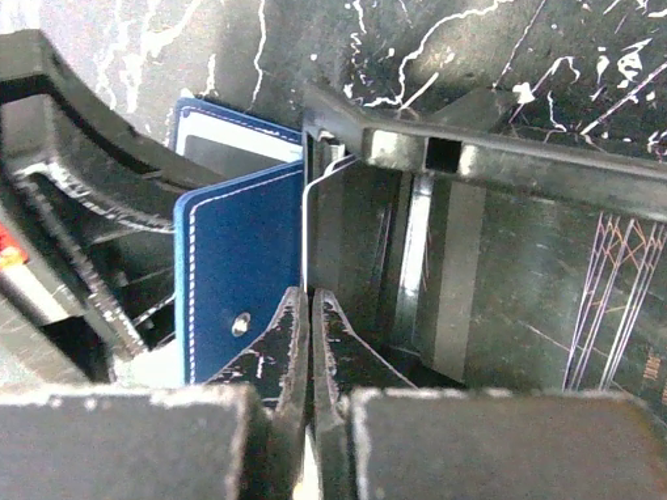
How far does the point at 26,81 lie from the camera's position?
0.119 meters

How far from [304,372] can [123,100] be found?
19.6cm

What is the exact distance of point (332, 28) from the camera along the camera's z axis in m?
0.182

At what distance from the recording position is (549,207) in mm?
157

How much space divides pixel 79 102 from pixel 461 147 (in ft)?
0.328

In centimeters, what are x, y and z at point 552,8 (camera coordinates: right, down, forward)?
(6.5, -7.2, 15.2)

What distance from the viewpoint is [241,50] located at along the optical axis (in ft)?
0.656

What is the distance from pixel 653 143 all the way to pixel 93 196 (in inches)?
6.23

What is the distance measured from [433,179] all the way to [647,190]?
0.089 metres

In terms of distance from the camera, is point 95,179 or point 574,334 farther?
point 574,334

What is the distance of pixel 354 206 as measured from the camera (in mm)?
150

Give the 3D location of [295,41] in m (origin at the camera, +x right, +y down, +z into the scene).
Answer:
(-0.014, -0.078, 0.189)

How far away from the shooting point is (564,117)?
16.2 cm

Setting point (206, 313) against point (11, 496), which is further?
point (206, 313)

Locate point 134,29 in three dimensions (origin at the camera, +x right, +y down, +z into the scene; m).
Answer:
(-0.087, -0.096, 0.217)

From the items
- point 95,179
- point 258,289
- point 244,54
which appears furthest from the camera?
point 244,54

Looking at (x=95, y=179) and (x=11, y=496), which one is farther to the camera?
(x=95, y=179)

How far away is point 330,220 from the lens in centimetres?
14.0

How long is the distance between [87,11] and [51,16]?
0.95 inches

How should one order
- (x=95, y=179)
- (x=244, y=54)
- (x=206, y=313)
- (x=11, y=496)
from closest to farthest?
(x=11, y=496) → (x=95, y=179) → (x=206, y=313) → (x=244, y=54)

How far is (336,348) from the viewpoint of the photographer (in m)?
0.099

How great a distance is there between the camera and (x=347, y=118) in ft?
0.383

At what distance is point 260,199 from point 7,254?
2.94 inches
